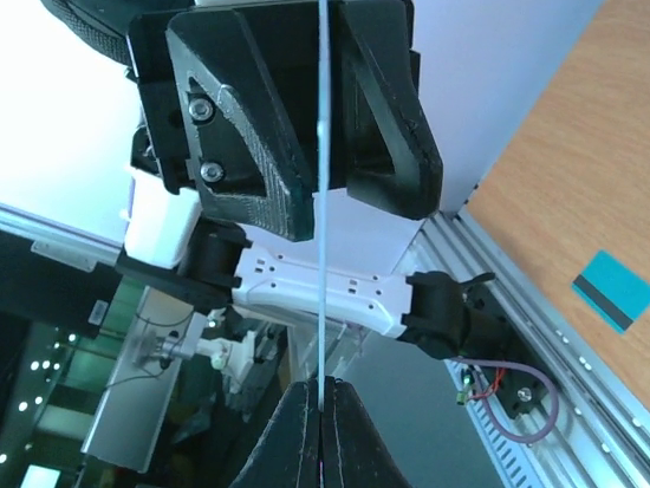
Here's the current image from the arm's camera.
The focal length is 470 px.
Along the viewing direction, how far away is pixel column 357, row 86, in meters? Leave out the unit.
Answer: 0.148
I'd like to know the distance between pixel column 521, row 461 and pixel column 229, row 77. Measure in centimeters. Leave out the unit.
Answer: 52.2
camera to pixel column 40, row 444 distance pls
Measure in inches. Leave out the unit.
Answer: 143.7
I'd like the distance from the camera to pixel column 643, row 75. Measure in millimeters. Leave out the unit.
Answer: 528
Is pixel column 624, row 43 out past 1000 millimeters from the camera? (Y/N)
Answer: N
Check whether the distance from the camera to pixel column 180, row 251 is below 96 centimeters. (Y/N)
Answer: Y
